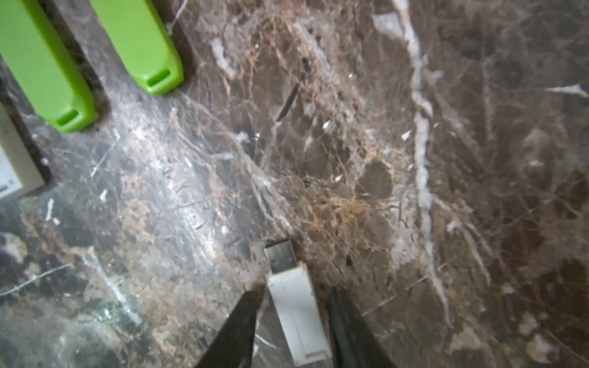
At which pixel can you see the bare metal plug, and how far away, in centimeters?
(279, 256), 9.4 centimeters

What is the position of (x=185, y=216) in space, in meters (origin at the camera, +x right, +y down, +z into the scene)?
(-0.050, 0.015, 0.094)

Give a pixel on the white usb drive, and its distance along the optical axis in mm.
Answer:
(296, 316), 91 mm

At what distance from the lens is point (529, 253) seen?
9.3 centimetres

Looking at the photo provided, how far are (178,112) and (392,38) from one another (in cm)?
9.3

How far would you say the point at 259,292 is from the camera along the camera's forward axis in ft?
0.323

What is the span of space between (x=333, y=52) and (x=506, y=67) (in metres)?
0.070

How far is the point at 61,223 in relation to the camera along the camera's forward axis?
9.6 centimetres

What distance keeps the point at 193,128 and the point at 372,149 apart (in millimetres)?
78

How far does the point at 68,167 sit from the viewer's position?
3.66 inches

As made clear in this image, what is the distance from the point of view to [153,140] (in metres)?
0.090

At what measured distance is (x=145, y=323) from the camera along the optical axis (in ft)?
0.335

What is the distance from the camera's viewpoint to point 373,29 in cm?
8.3

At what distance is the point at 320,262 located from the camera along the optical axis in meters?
0.096

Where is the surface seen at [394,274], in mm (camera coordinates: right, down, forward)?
(47, 40, 96)

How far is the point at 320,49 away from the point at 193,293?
0.385 ft
